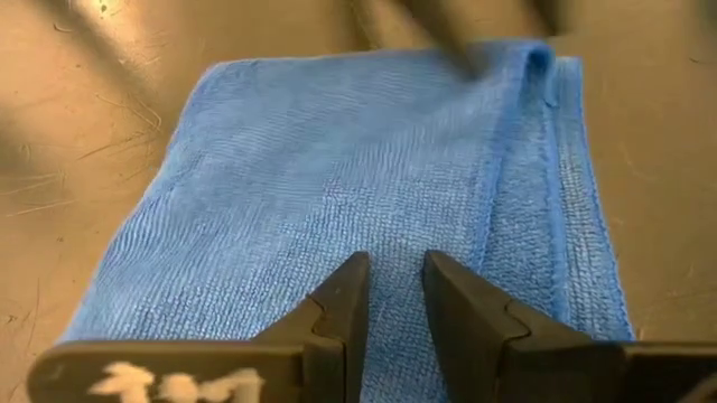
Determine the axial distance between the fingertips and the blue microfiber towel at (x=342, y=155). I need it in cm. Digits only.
3.4
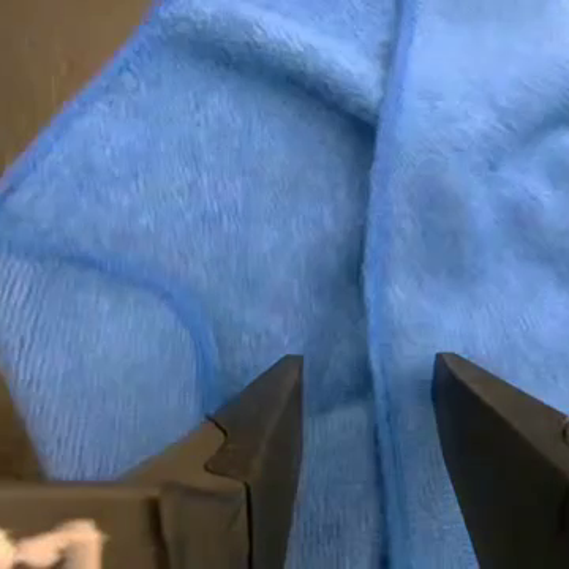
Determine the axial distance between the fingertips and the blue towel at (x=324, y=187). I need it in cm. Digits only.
2.4
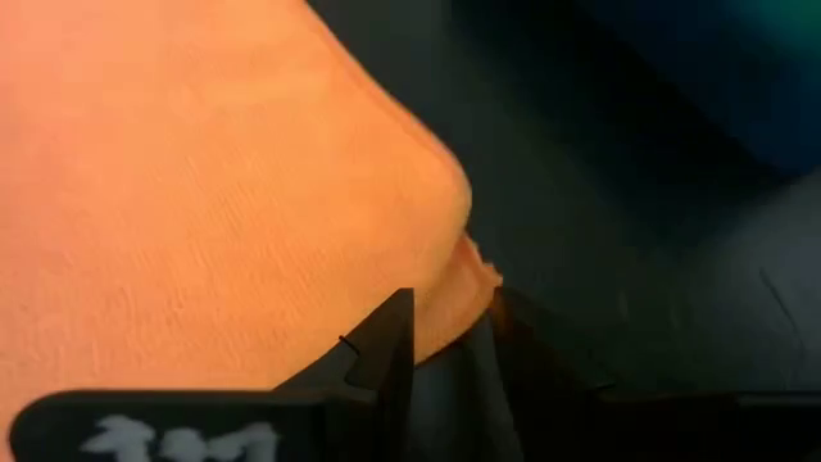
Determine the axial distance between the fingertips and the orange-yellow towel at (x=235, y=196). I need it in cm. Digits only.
3.8
